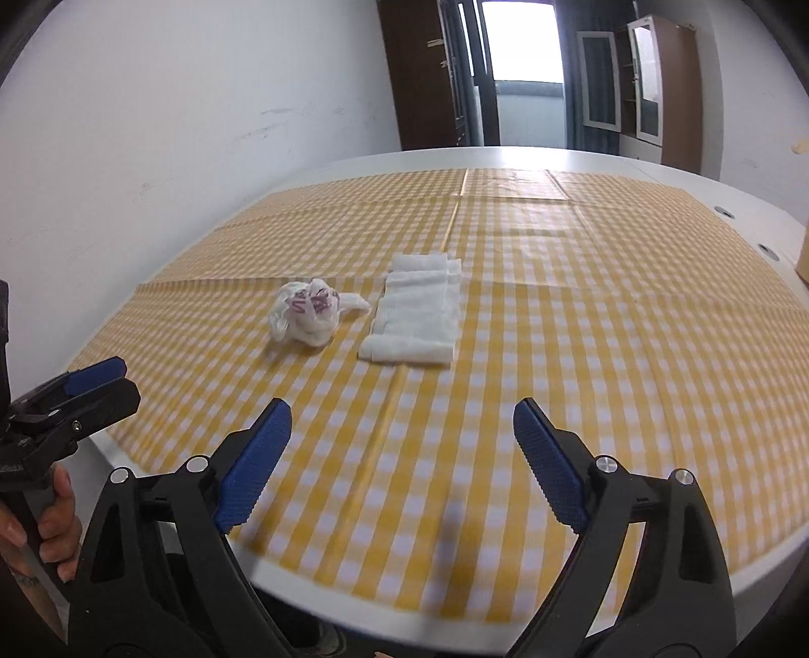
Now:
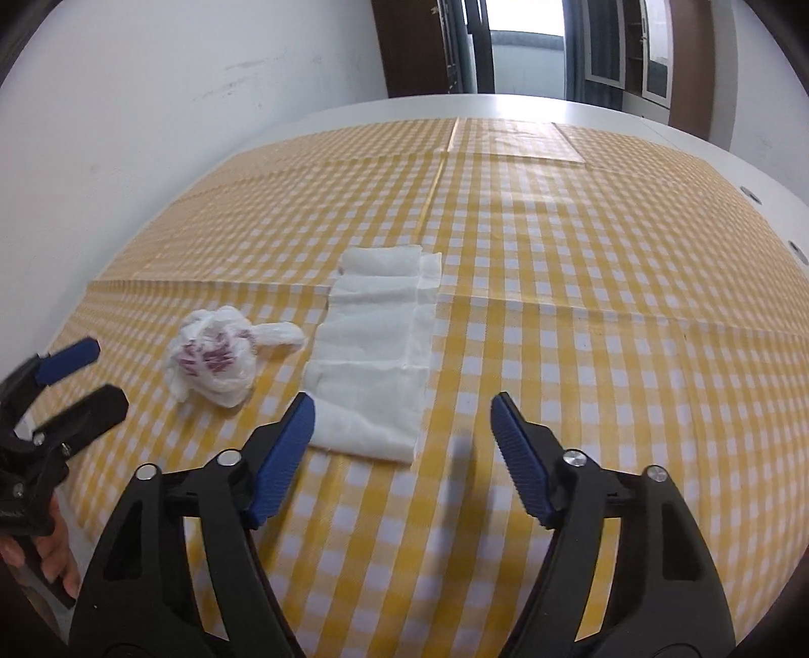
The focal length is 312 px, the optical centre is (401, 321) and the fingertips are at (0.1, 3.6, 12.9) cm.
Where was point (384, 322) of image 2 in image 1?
[426, 293]
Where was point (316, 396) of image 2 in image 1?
[385, 332]
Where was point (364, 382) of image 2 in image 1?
[418, 319]
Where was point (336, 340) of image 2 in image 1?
[393, 306]
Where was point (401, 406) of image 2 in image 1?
[444, 328]
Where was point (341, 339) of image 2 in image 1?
[397, 305]
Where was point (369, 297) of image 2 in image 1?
[414, 281]
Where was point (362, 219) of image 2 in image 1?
[400, 241]
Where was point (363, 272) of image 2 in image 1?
[407, 269]
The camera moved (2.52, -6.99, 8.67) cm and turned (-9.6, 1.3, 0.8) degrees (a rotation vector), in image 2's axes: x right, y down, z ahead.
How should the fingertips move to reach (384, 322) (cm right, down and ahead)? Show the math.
Same point in image 1: (426, 293)
Lens distortion: small
With the camera's turn undone = (426, 293) rotated by (9.6, -1.3, -0.8) degrees = (419, 239)
Parallax in y = 239 − 322 = -83 px
Pixels from centre = 239 − 321 = -82 px
Depth = (focal length × move down − pixels from centre × move ahead) ÷ parallax = (312 × (-6.99) − (-82) × 8.67) ÷ (-83) = (-2180.88 − (-710.94)) ÷ (-83) = -1469.94 ÷ (-83) = 17.7 cm
Right of the camera = (x − centre x) × depth ÷ focal length = (384 − 401) × 17.7 ÷ 312 = -1.0 cm
Down from the camera = (y − centre y) × depth ÷ focal length = (322 − 321) × 17.7 ÷ 312 = 0.1 cm
Offset = (right, down, depth) − fingertips = (-1.0, 0.1, 17.7) − (0.1, 3.6, 12.9) = (-1.1, -3.5, 4.8) cm
Would the fingertips close on that exact spot? no
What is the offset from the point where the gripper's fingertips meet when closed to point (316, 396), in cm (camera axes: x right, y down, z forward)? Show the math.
Same point in image 1: (385, 332)
Lens distortion: small
With the camera's turn undone = (385, 332) rotated by (9.6, -1.3, -0.8) degrees = (378, 280)
Parallax in y = 280 − 396 = -116 px
Pixels from centre = 280 − 321 = -41 px
Depth = (focal length × move down − pixels from centre × move ahead) ÷ parallax = (312 × (-6.99) − (-41) × 8.67) ÷ (-116) = (-2180.88 − (-355.47)) ÷ (-116) = -1825.41 ÷ (-116) = 15.7 cm
Right of the camera ≈ -4.5 cm
Down from the camera ≈ 4.0 cm
Offset = (right, down, depth) − fingertips = (-4.5, 4.0, 15.7) − (0.1, 3.6, 12.9) = (-4.6, 0.4, 2.8) cm
Would the fingertips close on that exact spot? no
